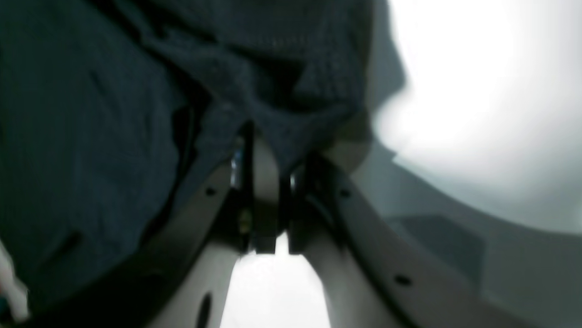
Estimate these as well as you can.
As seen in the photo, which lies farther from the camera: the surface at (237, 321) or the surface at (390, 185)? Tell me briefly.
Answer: I think the surface at (237, 321).
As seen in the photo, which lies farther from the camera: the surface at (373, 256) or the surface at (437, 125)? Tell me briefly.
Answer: I think the surface at (437, 125).
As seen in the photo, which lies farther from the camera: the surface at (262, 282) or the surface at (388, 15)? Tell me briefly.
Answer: I think the surface at (262, 282).
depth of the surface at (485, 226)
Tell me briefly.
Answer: Depth: 9.5 cm.
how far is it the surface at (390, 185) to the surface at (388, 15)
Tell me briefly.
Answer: approx 5.4 cm
